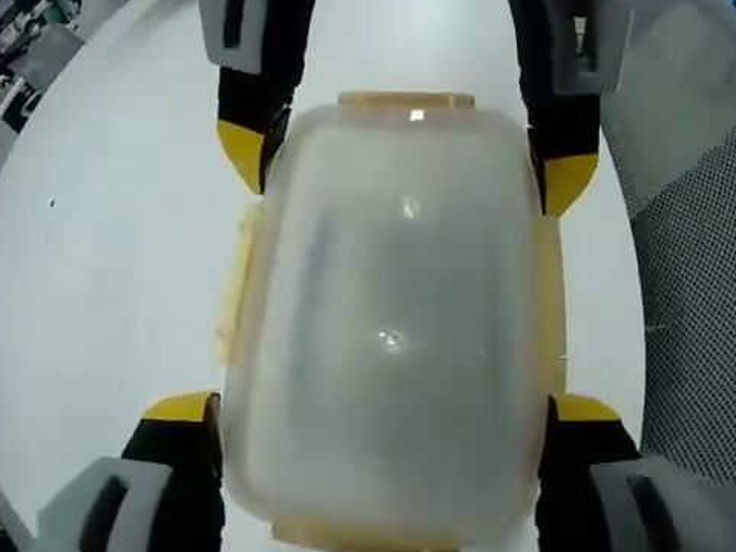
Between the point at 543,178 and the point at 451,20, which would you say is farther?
the point at 451,20

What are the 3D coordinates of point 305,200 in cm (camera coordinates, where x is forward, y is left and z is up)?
(15.2, 3.0, 3.6)

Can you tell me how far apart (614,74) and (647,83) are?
0.229 m

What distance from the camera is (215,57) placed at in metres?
0.082

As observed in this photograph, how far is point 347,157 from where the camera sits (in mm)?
154

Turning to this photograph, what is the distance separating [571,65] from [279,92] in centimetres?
9.6

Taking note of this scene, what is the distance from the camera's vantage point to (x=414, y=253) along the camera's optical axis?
0.138 meters

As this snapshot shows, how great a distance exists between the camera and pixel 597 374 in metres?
0.143

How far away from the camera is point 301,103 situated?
228 millimetres

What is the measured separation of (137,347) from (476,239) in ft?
0.749

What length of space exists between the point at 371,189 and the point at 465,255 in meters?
0.053

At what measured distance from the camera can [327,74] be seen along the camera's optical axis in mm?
237

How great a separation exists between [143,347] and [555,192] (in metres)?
0.257

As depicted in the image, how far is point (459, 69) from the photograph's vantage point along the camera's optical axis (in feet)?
0.731

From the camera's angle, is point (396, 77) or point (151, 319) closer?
point (151, 319)

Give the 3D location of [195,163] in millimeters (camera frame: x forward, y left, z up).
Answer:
(224, 141, 87)

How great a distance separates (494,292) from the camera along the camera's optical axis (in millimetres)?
129

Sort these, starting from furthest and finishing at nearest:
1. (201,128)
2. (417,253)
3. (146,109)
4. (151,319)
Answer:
1. (146,109)
2. (201,128)
3. (151,319)
4. (417,253)

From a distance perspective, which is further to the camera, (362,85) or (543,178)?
(362,85)

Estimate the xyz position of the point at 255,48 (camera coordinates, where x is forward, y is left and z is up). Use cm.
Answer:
(7.8, 3.7, 6.9)

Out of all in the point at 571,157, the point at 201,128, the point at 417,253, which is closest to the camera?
the point at 571,157

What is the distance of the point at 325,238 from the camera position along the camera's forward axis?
14.5 centimetres

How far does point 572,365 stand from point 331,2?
435mm
